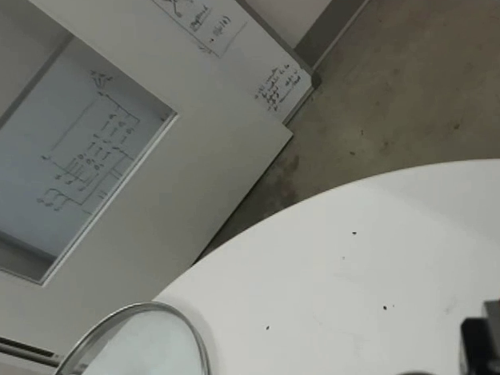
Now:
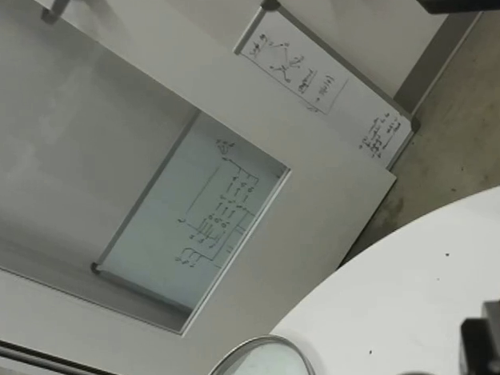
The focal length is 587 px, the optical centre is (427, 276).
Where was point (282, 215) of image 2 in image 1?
[166, 162]
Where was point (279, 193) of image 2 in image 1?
[163, 138]
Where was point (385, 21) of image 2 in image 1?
out of view
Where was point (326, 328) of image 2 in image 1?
[220, 298]
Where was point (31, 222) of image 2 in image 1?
out of view
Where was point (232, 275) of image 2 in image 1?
[104, 223]
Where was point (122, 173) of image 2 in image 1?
out of view
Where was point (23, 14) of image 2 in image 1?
out of view
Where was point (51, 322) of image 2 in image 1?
out of view
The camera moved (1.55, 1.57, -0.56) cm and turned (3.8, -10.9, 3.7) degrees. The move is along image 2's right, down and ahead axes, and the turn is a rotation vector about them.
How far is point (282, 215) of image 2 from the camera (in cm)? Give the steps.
In image 1: (166, 162)
Lens distortion: small
With the camera's turn undone = (166, 162) rotated by (-3.8, 10.9, -3.7) degrees = (287, 220)
Disparity in x = 287 - 282 = 5 px, too small to triangulate
Estimated depth ≈ 173.1 cm
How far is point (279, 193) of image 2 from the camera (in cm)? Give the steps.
In image 1: (163, 138)
Lens distortion: small
With the camera's turn undone = (163, 138) rotated by (-3.8, 10.9, -3.7) degrees = (284, 198)
Disparity in x = 284 - 279 = 5 px, too small to triangulate
Estimated depth ≈ 170.4 cm
